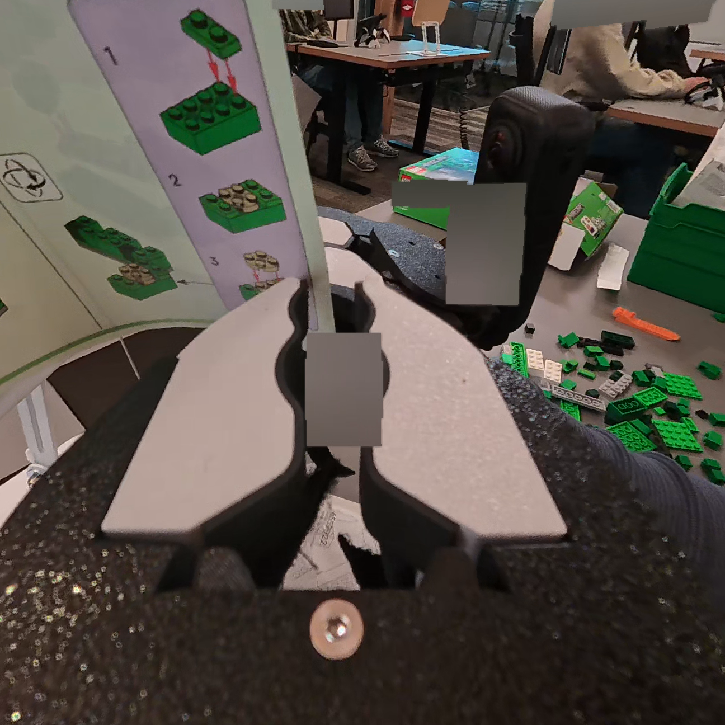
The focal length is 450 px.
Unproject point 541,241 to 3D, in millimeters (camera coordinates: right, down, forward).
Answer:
(78, -55, 199)

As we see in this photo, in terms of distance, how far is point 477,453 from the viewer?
0.078 meters

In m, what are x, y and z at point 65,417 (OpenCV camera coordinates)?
(-0.257, 0.044, 0.378)

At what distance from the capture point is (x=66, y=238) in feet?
0.439

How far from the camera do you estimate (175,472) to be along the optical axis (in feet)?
0.234

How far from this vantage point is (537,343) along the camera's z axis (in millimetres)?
535

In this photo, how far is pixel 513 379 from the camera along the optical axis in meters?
0.093

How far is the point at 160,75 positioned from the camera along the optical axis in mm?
87

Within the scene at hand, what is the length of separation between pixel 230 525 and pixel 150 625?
0.017m

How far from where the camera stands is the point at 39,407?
0.887ft

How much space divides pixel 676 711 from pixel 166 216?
13.6cm

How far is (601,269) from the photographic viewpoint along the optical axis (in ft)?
2.226

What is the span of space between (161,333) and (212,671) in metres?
0.466

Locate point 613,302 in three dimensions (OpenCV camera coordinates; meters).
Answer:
(0.332, -0.086, 0.622)

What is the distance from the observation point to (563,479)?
0.075 m
